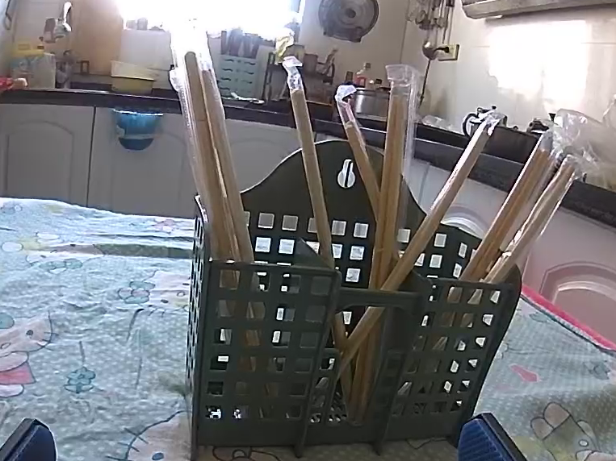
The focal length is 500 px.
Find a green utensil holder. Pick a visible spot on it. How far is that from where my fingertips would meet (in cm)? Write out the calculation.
Where the fingertips would meet: at (248, 422), depth ≈ 13.1 cm
Green utensil holder: at (261, 347), depth ≈ 23.9 cm
Ahead = object depth - fingertip depth = 23.9 - 13.1 = 10.8 cm
Right of the fingertips ≈ 0.6 cm
Down from the fingertips ≈ -0.9 cm
Distance = sqrt(ahead^2 + right^2 + down^2) = sqrt(10.8^2 + 0.6^2 + (-0.9)^2) = 10.9 cm
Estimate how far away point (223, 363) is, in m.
0.244
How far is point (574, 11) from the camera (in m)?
1.118
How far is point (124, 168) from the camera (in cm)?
173.0
